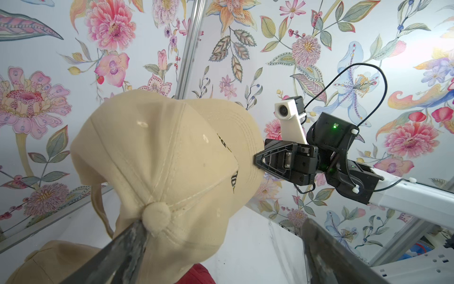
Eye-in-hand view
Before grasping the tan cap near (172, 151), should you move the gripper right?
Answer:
Nope
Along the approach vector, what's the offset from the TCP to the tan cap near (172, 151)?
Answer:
26 millimeters
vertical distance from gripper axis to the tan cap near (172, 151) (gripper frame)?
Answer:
Up: 35 millimeters
